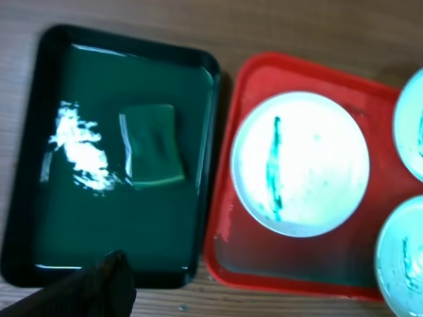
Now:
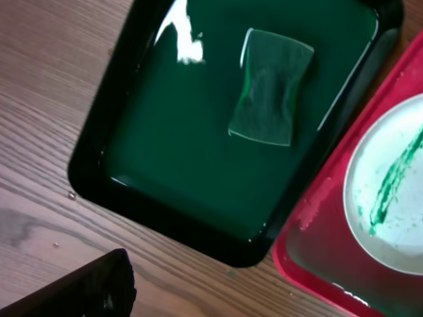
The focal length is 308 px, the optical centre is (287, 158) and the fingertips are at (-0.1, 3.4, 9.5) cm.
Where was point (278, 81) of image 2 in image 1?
[155, 135]
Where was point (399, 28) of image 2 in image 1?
[220, 73]
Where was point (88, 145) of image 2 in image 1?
[16, 242]
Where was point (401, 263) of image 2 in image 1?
[311, 230]
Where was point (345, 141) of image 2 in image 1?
[222, 158]
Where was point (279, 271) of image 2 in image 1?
[222, 283]
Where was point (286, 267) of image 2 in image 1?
[225, 277]
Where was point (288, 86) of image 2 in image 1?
[164, 136]
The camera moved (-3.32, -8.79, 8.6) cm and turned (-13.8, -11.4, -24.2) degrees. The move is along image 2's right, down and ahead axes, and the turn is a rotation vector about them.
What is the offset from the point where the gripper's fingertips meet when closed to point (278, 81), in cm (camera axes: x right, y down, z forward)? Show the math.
Same point in image 1: (155, 135)
Lens distortion: small
Corrected for the turn = (155, 135) rotated by (13.8, 11.4, 24.2) degrees = (251, 22)
Disparity in y = 22 - 81 = -59 px
Pixels from centre = 22 - 158 = -136 px
Depth = (focal length * move down - pixels from centre * move ahead) / disparity = (308 * (-8.79) - (-136) * 8.6) / (-59) = (-2707.32 - (-1169.6)) / (-59) = -1537.72 / (-59) = 26.1 cm
Right of the camera = (x - centre x) * depth / focal length = (278 - 287) * 26.1 / 308 = -0.8 cm
Down from the camera = (y - centre y) * depth / focal length = (81 - 158) * 26.1 / 308 = -6.5 cm
Offset = (right, down, depth) - fingertips = (-0.8, -6.5, 26.1) - (-0.1, 3.4, 9.5) = (-0.7, -9.9, 16.6) cm
Between the fingers? no
